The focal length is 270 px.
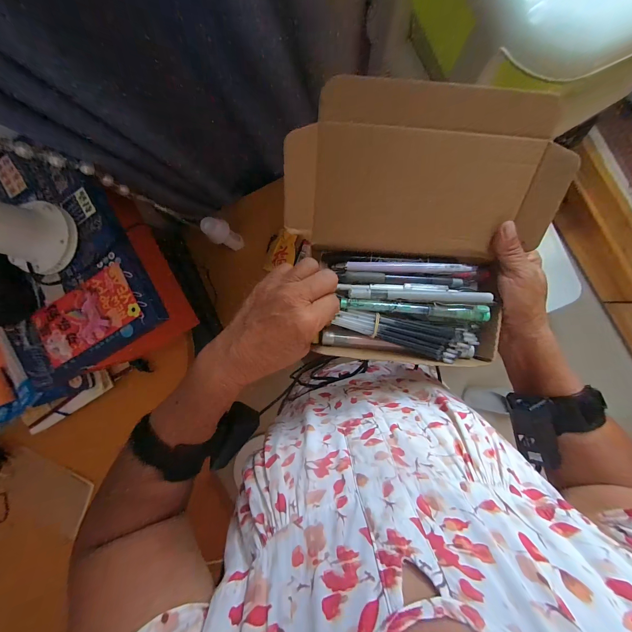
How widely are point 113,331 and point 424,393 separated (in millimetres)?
421

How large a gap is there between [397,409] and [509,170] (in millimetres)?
242

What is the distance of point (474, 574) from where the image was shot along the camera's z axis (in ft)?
0.49

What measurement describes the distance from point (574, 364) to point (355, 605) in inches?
65.93

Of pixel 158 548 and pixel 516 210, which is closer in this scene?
pixel 158 548

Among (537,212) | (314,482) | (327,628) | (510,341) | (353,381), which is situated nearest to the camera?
(327,628)

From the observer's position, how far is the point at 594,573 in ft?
0.48

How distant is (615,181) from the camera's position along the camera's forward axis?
0.82m

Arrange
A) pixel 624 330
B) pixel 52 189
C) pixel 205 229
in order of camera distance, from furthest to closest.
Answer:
1. pixel 624 330
2. pixel 205 229
3. pixel 52 189

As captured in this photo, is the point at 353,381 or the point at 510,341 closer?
the point at 510,341

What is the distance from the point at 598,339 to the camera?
1.12 metres

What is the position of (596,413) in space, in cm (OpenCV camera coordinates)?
(26.9, 9.3, 25.6)

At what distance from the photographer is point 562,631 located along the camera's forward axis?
128 mm

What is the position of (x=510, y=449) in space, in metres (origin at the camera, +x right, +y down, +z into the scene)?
(0.166, 0.114, 0.228)

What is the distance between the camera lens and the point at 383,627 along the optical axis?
13.2 centimetres

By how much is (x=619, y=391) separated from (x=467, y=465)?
59.58 inches

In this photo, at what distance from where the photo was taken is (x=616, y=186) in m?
0.82

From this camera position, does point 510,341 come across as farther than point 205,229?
No

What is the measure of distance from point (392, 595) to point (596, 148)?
1.28 metres

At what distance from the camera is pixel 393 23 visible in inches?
15.60

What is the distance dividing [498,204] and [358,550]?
0.30 meters

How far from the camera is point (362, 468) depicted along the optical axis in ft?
0.70

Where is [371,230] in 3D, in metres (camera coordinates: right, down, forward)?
(0.058, -0.090, 0.283)
